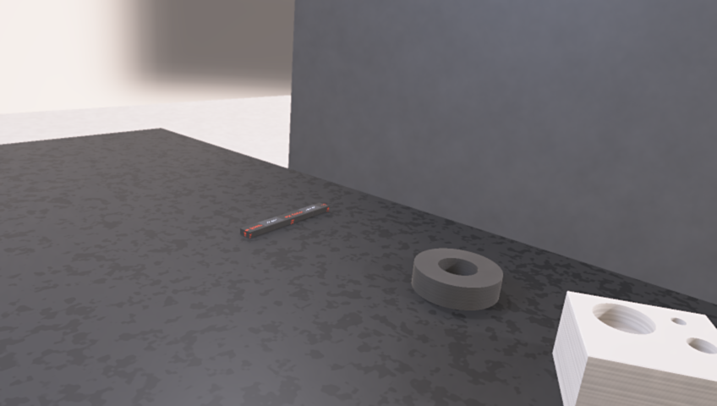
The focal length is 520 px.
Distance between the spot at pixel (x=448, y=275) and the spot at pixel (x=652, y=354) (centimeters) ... 15.6
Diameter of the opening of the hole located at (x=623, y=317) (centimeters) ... 3.4
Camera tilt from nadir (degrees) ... 71
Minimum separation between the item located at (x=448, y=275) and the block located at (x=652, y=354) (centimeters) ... 6.2
